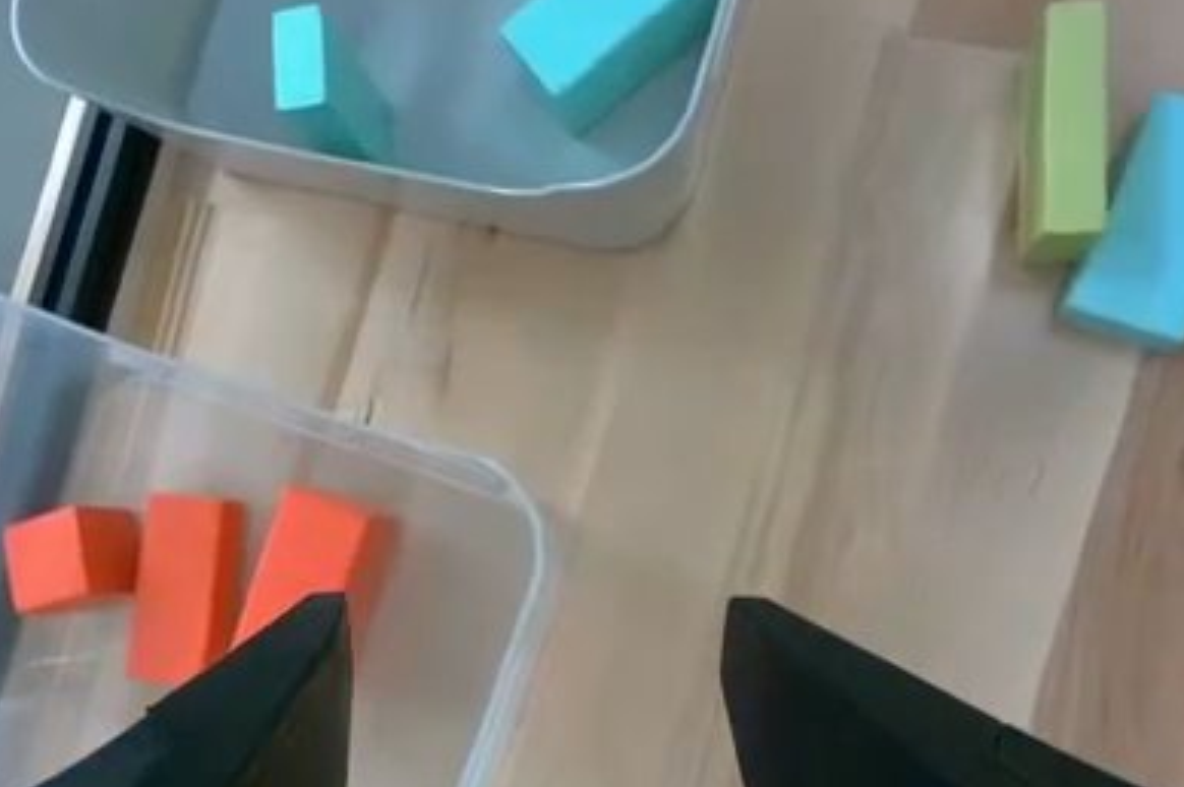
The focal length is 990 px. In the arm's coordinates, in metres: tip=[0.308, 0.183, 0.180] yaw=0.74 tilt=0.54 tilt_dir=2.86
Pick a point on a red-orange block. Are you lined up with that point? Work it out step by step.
Red-orange block: at (71, 547)
Spot straight below the gripper: (704, 606)
Error right in the image ≈ -0.194 m
Error up in the image ≈ 0.019 m
Image right, in the arm's axes = (cos(yaw), sin(yaw)) = (cos(0.74), sin(0.74)) = (0.738, 0.674)
Image up, in the arm's axes = (-sin(yaw), cos(yaw)) = (-0.674, 0.738)
Move = error right × image right + error up × image up = -0.194 × (0.738, 0.674) + 0.019 × (-0.674, 0.738) = (-0.156, -0.117) m
Target = tip + move = (0.308, 0.183) + (-0.156, -0.117) = (0.152, 0.066) m
Length of the move = √((-0.156)² + (-0.117)²) = 0.195 m
Lined up (within 0.02 m)? 0.195 ≥ 0.02, so no
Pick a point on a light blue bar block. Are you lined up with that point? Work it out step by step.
Light blue bar block: at (328, 96)
Spot straight below the gripper: (704, 606)
Error right in the image ≈ -0.094 m
Error up in the image ≈ 0.142 m
Image right, in the arm's axes = (cos(yaw), sin(yaw)) = (cos(0.74), sin(0.74)) = (0.738, 0.674)
Image up, in the arm's axes = (-sin(yaw), cos(yaw)) = (-0.674, 0.738)
Move = error right × image right + error up × image up = -0.094 × (0.738, 0.674) + 0.142 × (-0.674, 0.738) = (-0.165, 0.041) m
Target = tip + move = (0.308, 0.183) + (-0.165, 0.041) = (0.143, 0.224) m
Length of the move = √((-0.165)² + 0.041²) = 0.170 m
Lined up (within 0.02 m)? 0.170 ≥ 0.02, so no
